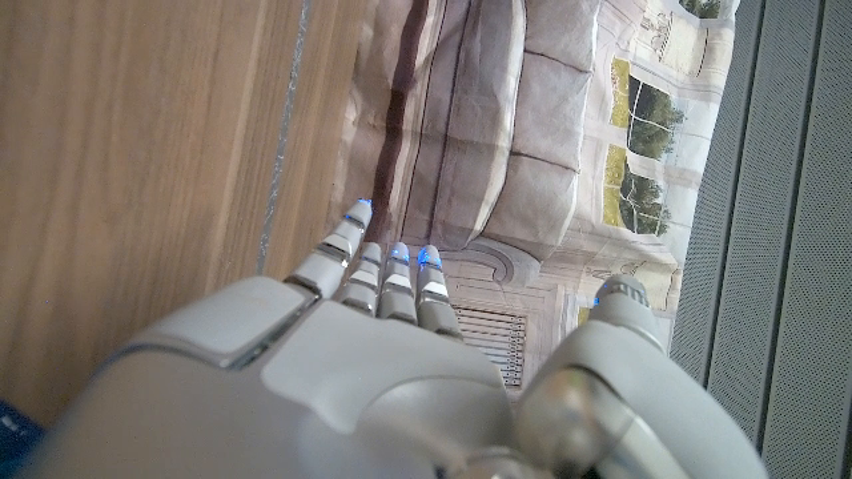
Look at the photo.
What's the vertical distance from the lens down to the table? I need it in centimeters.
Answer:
12.4
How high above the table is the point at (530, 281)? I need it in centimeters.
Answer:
42.9
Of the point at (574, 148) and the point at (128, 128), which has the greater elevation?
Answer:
point at (574, 148)
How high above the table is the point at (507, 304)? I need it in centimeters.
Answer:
38.6
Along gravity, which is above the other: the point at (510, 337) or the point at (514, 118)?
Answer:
point at (510, 337)
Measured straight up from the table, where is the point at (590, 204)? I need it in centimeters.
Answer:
48.3
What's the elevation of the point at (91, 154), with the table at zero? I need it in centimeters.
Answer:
0.0
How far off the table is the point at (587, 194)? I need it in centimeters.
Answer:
47.4
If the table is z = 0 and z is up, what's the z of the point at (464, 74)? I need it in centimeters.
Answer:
20.3
